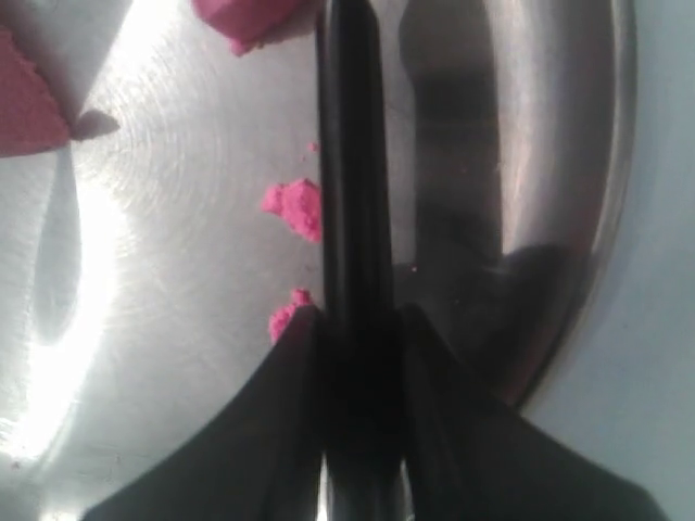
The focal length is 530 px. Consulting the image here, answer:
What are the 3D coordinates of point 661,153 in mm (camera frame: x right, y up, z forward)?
(73, 19, 126)

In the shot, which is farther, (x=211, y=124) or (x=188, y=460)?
(x=211, y=124)

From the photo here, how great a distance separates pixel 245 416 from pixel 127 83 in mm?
101

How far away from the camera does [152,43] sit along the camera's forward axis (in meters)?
0.138

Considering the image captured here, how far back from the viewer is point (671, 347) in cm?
13.2

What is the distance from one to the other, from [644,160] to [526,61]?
0.036 metres

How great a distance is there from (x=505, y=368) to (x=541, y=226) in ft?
0.122

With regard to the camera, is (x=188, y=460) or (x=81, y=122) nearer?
(x=188, y=460)

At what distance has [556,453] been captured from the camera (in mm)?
65

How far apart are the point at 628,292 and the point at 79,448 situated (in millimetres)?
157

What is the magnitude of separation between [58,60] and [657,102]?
150 millimetres

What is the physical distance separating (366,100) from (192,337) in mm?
82

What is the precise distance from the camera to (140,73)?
14.0 centimetres

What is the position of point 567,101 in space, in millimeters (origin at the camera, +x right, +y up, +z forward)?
(52, 32, 126)

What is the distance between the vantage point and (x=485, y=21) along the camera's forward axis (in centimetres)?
12.6

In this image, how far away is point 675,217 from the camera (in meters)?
0.127

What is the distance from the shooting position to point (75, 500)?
0.161 meters

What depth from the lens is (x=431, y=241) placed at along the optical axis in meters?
0.135

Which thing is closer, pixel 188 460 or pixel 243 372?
pixel 188 460

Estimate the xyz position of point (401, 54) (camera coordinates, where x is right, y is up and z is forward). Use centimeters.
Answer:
(1.3, 4.4, 13.0)

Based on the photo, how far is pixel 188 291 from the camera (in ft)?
0.479
